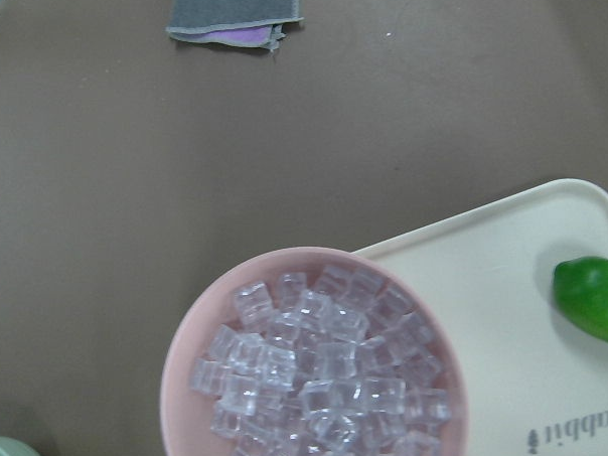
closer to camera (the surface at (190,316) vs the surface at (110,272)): surface at (190,316)
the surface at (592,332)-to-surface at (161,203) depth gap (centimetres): 13.7
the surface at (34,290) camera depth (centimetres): 47.4
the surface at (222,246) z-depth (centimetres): 42.7
